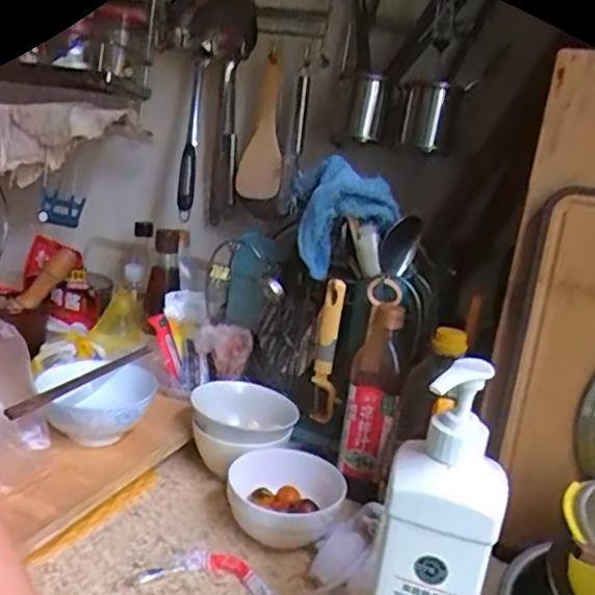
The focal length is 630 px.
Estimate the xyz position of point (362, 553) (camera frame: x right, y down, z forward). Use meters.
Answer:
(0.068, 0.268, 0.663)

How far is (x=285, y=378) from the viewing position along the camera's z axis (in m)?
0.86

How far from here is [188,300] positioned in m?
0.94

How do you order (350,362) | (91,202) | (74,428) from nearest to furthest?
(74,428) → (350,362) → (91,202)

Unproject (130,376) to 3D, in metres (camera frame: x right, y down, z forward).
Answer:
(-0.208, 0.098, 0.789)

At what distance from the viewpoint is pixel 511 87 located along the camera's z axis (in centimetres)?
88.6

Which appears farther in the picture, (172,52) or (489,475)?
(172,52)

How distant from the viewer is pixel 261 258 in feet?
2.69

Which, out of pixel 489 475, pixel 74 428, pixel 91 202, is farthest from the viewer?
pixel 91 202

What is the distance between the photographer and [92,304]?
945mm

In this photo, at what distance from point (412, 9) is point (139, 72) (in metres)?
0.46

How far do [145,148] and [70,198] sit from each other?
15.8cm

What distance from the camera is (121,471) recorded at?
712 mm

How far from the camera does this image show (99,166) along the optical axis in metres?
1.09

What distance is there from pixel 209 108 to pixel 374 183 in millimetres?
385

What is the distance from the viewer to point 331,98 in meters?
0.90

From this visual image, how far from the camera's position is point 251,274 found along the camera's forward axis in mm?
868

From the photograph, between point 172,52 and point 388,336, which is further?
point 172,52

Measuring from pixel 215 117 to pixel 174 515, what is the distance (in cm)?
59.8

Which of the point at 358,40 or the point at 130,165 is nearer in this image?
the point at 358,40

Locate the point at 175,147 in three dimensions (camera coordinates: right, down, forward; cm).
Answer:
(-20.5, -25.3, 106.4)

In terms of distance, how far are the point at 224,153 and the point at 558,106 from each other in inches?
21.84

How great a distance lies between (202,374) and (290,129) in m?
0.38
